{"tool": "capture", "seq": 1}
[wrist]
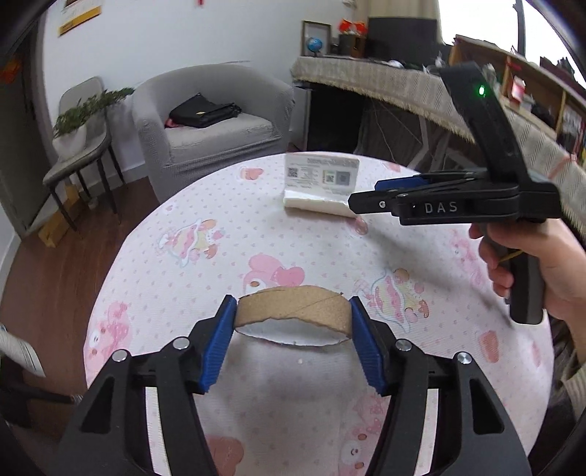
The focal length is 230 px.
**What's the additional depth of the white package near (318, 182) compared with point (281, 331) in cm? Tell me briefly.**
Roughly 10.0 cm farther from the camera.

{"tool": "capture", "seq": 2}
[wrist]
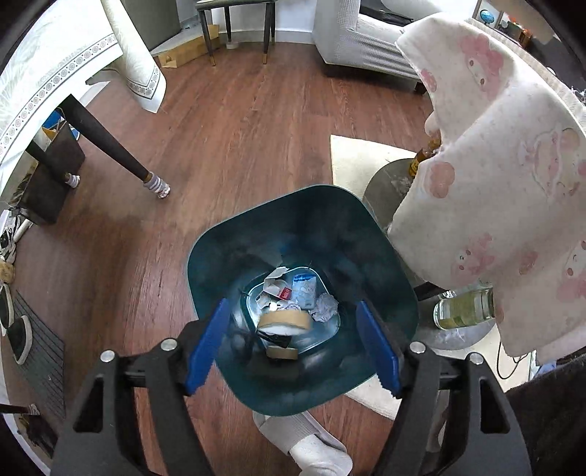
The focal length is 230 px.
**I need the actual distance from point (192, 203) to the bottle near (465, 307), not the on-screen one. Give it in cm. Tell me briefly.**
I get 67.4 cm.

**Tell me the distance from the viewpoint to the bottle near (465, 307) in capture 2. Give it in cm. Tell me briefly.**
It's roughly 27.8 cm from the lens.

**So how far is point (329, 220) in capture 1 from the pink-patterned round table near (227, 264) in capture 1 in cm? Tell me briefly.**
They're about 10.3 cm apart.

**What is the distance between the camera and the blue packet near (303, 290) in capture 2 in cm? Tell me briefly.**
Depth: 47.2 cm.

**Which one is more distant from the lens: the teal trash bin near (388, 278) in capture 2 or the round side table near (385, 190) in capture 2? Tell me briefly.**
It would be the round side table.

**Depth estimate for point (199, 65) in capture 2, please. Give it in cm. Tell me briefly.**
About 92.8 cm.

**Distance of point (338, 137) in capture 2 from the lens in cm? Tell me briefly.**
I'd say 69.8 cm.

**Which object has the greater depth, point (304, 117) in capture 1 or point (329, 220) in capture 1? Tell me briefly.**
Point (304, 117) in capture 1 sits farther back.

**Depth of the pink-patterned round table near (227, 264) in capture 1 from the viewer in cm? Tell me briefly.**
That's 17.2 cm.

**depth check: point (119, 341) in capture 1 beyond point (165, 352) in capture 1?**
yes

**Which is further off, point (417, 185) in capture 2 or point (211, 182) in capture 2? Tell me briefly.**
Farther: point (211, 182) in capture 2

